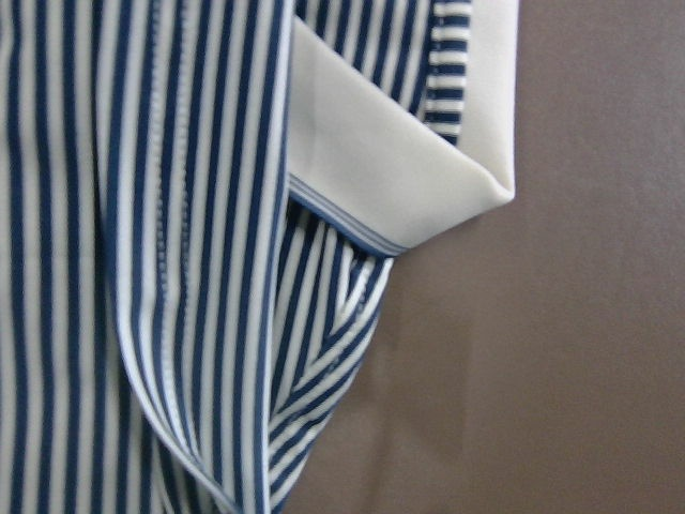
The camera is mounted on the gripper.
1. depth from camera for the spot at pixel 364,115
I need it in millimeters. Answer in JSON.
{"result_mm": 139}
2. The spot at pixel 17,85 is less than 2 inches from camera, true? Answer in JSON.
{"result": false}
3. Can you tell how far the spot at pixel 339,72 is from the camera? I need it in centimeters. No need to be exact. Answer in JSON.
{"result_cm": 14}
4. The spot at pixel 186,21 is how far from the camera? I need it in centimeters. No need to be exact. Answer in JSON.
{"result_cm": 12}
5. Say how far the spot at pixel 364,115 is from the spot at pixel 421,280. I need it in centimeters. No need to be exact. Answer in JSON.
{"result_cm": 6}
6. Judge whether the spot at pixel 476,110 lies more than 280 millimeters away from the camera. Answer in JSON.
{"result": false}
